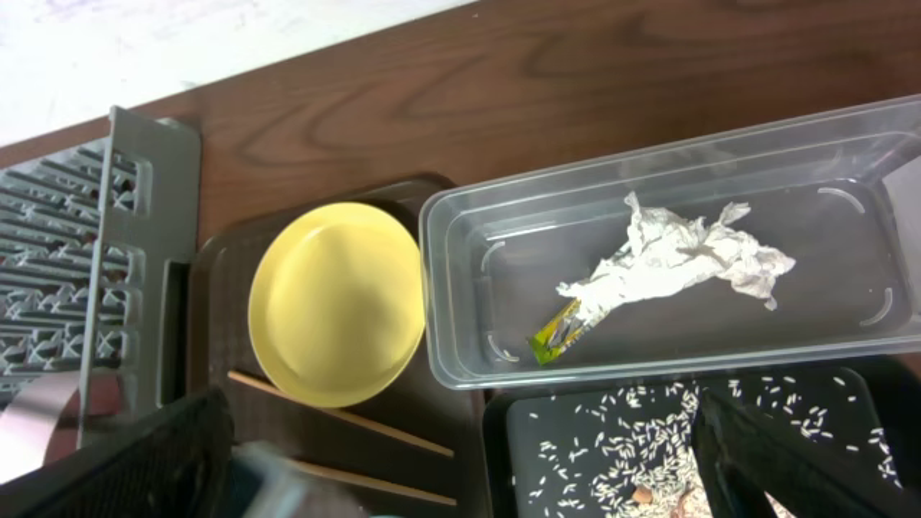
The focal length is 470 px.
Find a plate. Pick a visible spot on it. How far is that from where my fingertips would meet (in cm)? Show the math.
Where the fingertips would meet: pixel (455, 428), depth ≈ 9.5 cm
Plate: pixel (337, 311), depth ≈ 44.1 cm
Forward = object depth − fingertip depth = 44.1 − 9.5 = 34.6 cm
Right of the fingertips ≈ -11.2 cm
Down from the fingertips ≈ 1.6 cm
Distance = √(forward² + right² + down²) = √(34.6² + (-11.2)² + 1.6²) = 36.4 cm
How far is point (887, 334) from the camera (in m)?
0.306
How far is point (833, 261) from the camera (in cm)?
32.6
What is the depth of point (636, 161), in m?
0.317
